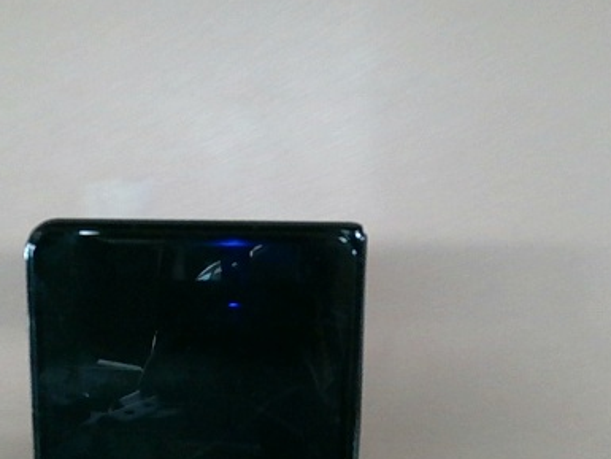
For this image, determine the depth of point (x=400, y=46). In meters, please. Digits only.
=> 0.227
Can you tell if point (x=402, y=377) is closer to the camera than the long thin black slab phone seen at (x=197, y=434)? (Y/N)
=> N
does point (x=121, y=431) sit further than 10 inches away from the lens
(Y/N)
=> N
